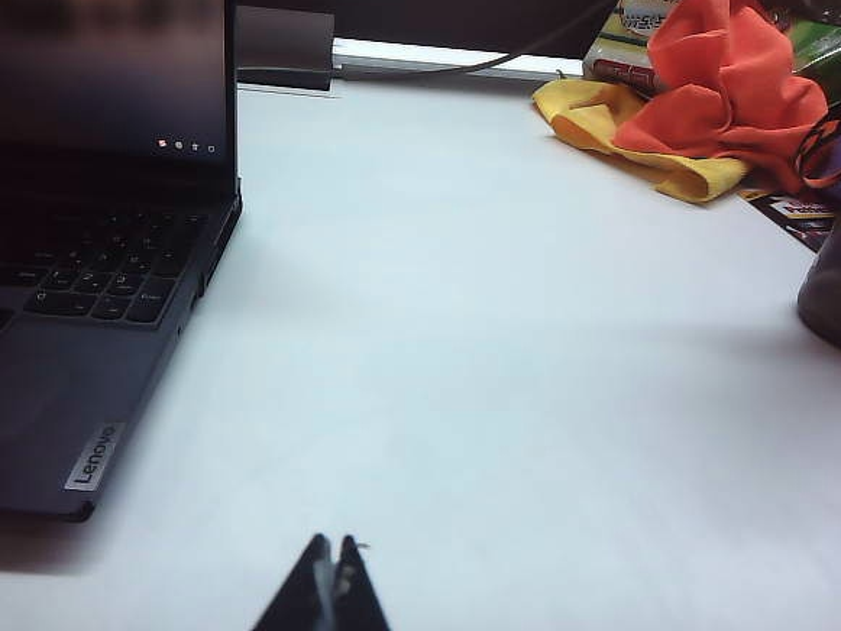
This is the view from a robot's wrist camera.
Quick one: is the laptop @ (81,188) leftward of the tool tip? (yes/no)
yes
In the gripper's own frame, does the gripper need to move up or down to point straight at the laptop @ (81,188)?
down
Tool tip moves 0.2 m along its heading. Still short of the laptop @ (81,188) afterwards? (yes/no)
yes
